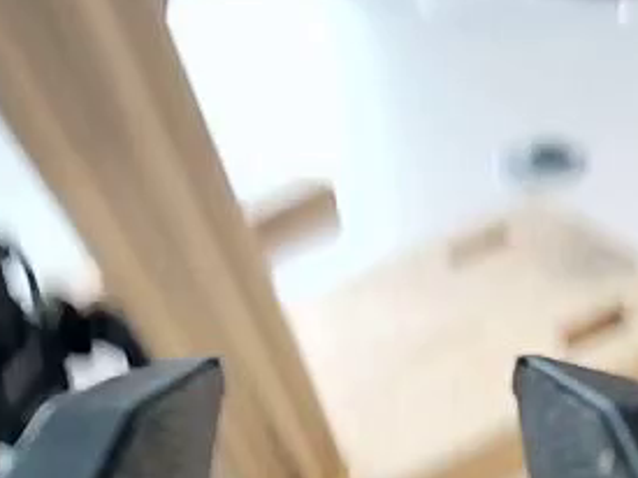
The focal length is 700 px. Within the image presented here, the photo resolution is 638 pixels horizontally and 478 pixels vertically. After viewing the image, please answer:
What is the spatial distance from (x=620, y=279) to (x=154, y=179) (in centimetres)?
21.4

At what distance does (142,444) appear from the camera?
0.071 metres

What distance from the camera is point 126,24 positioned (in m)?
0.152

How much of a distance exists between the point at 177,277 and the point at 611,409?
0.130 meters

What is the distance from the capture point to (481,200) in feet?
1.468

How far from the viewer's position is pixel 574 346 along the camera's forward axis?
0.878ft

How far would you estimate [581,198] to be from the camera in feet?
1.389

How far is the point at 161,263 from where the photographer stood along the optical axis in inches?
6.99

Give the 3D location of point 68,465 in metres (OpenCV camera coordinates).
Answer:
(-0.024, 0.021, 0.065)

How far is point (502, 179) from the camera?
1.529ft

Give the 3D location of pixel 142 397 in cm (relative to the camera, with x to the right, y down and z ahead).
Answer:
(-1.9, 1.7, 7.6)

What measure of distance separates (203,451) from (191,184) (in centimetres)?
9.2

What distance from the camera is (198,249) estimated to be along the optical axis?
0.180 meters
